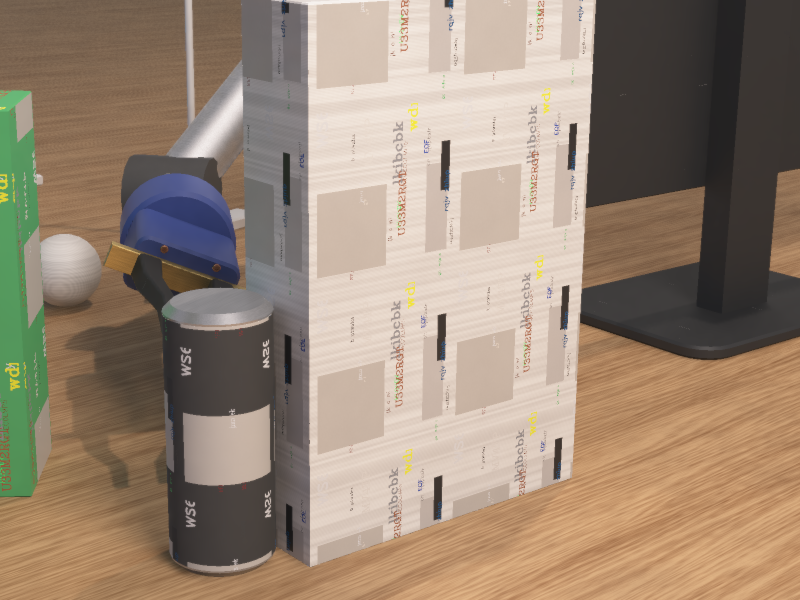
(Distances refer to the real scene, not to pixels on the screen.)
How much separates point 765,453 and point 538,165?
24.7 centimetres

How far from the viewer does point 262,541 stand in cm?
72.0

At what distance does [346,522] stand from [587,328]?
0.427m

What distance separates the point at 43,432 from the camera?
84.3cm

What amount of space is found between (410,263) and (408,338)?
3.9 centimetres

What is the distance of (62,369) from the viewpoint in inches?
39.80

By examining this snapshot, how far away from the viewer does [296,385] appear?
2.330 ft

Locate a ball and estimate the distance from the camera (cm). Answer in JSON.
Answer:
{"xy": [69, 270], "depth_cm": 112.4}

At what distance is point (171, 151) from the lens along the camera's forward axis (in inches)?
41.73

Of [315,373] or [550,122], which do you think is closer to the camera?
[315,373]

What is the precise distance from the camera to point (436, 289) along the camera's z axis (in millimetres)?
740

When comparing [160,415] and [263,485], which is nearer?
[263,485]

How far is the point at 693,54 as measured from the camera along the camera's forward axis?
1076 mm

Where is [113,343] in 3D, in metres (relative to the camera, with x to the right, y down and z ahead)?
(-0.208, 0.032, 1.067)

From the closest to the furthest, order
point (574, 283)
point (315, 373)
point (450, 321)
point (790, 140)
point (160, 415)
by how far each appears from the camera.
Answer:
1. point (315, 373)
2. point (450, 321)
3. point (574, 283)
4. point (160, 415)
5. point (790, 140)

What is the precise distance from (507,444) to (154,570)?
0.202 m

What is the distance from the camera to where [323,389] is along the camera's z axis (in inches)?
27.86

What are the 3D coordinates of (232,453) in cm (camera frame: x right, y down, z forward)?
(-7.9, 7.3, 69.8)
